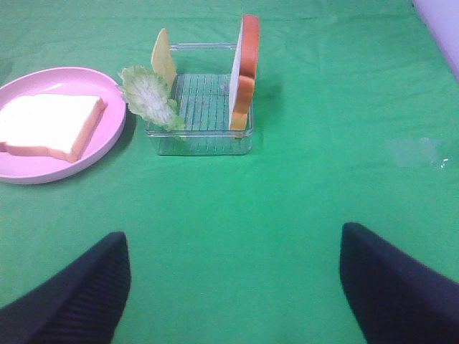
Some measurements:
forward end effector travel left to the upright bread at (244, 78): 310 mm
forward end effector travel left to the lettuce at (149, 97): 346 mm
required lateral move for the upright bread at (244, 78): Right
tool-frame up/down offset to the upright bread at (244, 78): Up: 13 mm
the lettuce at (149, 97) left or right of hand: Left
